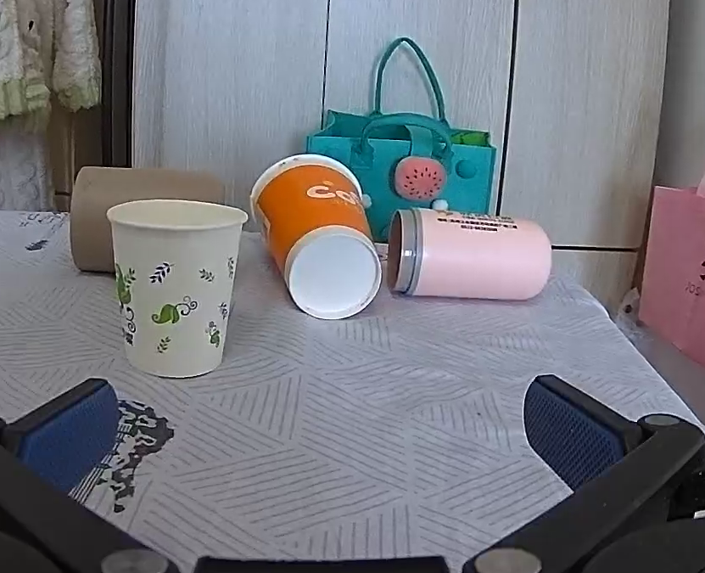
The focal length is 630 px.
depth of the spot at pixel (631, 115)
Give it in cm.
115.8
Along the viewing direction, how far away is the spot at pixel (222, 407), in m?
0.289
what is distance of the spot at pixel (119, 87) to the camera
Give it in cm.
122.5
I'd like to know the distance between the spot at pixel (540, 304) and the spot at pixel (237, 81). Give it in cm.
80.1
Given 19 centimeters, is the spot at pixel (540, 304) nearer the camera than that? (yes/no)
no
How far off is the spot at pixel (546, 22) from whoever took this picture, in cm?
107.7
